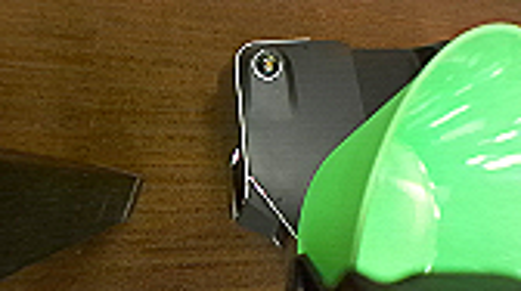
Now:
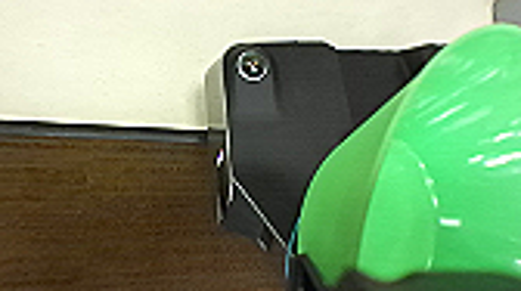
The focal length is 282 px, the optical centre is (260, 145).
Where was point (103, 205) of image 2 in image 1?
[110, 115]
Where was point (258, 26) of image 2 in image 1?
out of view
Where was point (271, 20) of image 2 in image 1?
out of view
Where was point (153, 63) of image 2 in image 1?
out of view
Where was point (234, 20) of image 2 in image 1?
out of view
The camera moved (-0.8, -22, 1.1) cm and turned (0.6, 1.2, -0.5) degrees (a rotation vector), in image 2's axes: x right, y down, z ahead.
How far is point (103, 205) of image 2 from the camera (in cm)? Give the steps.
In image 1: (110, 115)
Lens distortion: small
With the camera's turn undone = (110, 115) rotated by (-0.6, -1.2, 0.5) degrees = (103, 116)
Shift in y = 116 − 205 = -89 px
Pixels from centre = 116 − 145 = -29 px
Depth = (focal length × move down − pixels from centre × move ahead) / shift = (282 × (-22) − (-29) × 1.1) / (-89) = (-6204 − (-31.9)) / (-89) = -6172.1 / (-89) = 69.3 cm
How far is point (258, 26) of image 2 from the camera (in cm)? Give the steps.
In image 1: out of view, so can't triangulate
Estimated depth ≈ 84.4 cm
